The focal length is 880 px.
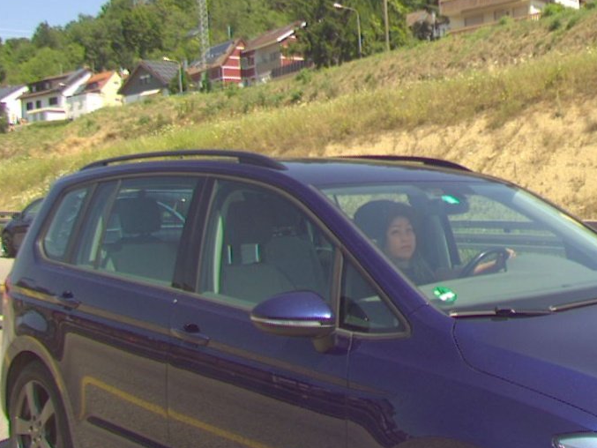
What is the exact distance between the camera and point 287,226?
4.98 meters

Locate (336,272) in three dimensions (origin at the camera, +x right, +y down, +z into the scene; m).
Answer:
(0.23, 0.25, 4.82)

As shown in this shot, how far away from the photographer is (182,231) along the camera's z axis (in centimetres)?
371

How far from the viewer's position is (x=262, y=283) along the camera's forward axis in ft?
19.7

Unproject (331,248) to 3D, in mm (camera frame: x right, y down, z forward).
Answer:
(218, 138, 5336)

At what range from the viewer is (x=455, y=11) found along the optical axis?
241 ft

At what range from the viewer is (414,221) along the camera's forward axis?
4629 millimetres

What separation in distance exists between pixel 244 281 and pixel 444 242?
6.38ft

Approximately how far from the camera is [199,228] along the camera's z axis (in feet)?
11.8

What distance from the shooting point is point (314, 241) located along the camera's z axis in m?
5.18

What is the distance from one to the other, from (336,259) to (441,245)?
0.67m

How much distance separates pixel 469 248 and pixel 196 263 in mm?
2175

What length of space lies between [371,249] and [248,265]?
707 millimetres

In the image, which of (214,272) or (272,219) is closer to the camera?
(272,219)

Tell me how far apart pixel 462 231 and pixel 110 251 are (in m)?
2.20

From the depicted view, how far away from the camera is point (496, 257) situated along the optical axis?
4343 millimetres

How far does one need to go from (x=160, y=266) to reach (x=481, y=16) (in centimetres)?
7260

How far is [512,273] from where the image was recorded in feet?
13.8

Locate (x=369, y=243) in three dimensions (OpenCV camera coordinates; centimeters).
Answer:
(38, 10, 455)
